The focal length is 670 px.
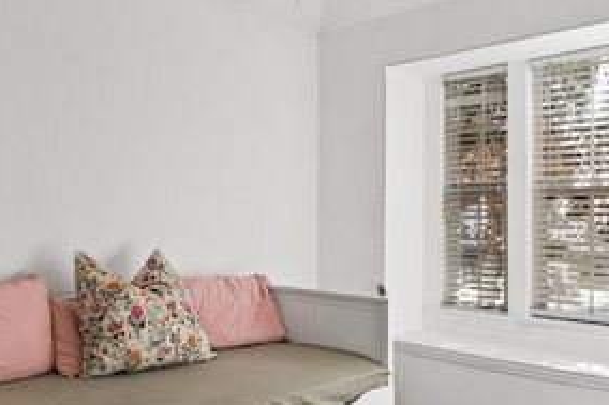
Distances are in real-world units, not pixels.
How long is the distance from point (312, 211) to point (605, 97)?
1.72 meters

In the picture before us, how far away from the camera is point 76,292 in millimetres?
2805

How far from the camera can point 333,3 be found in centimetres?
406

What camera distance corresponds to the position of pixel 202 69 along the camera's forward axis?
11.8 feet

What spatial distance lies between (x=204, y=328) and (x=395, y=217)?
4.84 ft

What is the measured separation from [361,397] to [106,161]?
1596mm

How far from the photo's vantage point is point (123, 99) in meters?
3.21

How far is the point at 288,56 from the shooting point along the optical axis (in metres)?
4.12

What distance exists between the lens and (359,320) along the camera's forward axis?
3.14 meters

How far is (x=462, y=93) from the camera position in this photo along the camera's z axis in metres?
4.23

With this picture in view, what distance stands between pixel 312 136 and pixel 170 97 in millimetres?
1135

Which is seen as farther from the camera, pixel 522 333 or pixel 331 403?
pixel 522 333

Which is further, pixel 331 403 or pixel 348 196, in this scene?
pixel 348 196

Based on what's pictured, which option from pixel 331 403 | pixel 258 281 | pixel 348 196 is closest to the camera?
pixel 331 403

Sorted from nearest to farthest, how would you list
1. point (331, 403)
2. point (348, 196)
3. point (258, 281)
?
point (331, 403)
point (258, 281)
point (348, 196)

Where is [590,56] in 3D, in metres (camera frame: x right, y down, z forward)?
(1.49, -0.76, 3.74)

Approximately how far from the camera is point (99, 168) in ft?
10.1

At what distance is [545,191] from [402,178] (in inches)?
31.2

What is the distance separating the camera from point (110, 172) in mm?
3135

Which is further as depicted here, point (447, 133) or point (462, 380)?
point (447, 133)

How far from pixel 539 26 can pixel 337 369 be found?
1.94 metres

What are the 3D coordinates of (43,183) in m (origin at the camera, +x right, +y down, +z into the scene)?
(-1.17, -0.09, 2.88)

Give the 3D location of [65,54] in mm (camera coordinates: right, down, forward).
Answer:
(-1099, -675, 2981)
